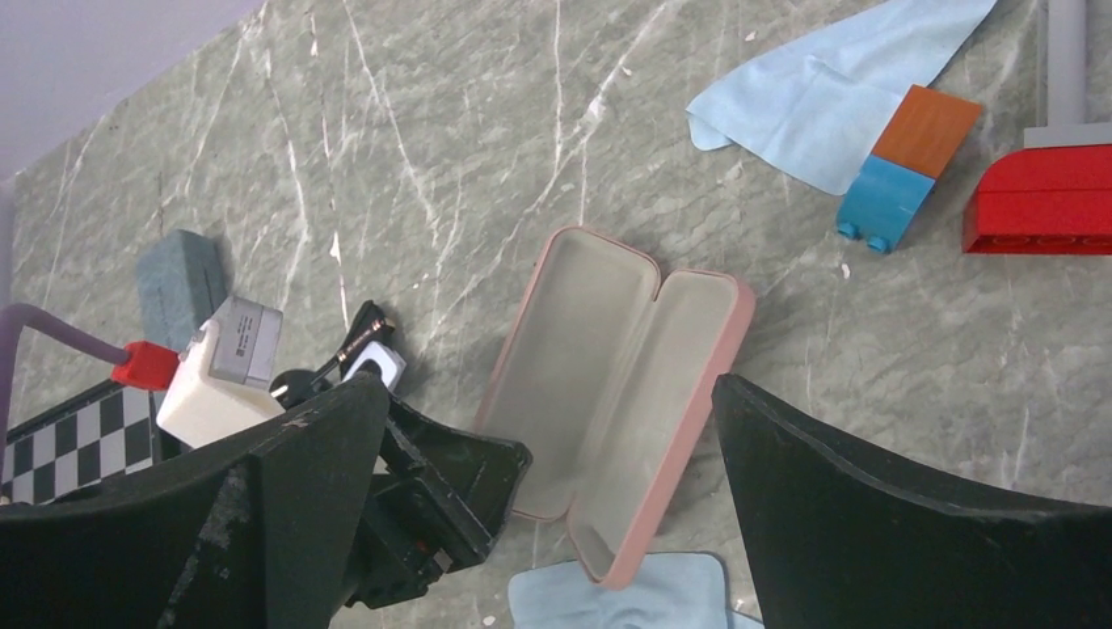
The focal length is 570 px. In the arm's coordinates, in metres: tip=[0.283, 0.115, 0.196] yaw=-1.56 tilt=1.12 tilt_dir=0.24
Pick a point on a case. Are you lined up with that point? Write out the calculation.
Case: pixel (623, 341)
Where the gripper would land if it went straight down: (687, 403)
Error right in the image ~ -0.046 m
Error up in the image ~ 0.038 m
Image right, in the arm's axes = (cos(yaw), sin(yaw)) = (cos(-1.56), sin(-1.56)) = (0.011, -1.000)
Image up, in the arm's axes = (-sin(yaw), cos(yaw)) = (1.000, 0.011)
Move = error right * image right + error up * image up = -0.046 * (0.011, -1.000) + 0.038 * (1.000, 0.011) = (0.037, 0.046) m
Goal = tip + move = (0.283, 0.115) + (0.037, 0.046) = (0.320, 0.161) m
Length of the move = sqrt(0.037**2 + 0.046**2) = 0.059 m
Lined up (within 0.02 m)? 0.059 >= 0.02, so no
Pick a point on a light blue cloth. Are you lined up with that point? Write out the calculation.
Light blue cloth: pixel (673, 596)
Where the gripper would land if it went straight down: (687, 403)
Error right in the image ~ -0.023 m
Error up in the image ~ -0.102 m
Image right, in the arm's axes = (cos(yaw), sin(yaw)) = (cos(-1.56), sin(-1.56)) = (0.011, -1.000)
Image up, in the arm's axes = (-sin(yaw), cos(yaw)) = (1.000, 0.011)
Move = error right * image right + error up * image up = -0.023 * (0.011, -1.000) + (-0.102) * (1.000, 0.011) = (-0.102, 0.022) m
Goal = tip + move = (0.283, 0.115) + (-0.102, 0.022) = (0.181, 0.137) m
Length of the move = sqrt((-0.102)**2 + 0.022**2) = 0.104 m
Lined up (within 0.02 m)? 0.104 >= 0.02, so no
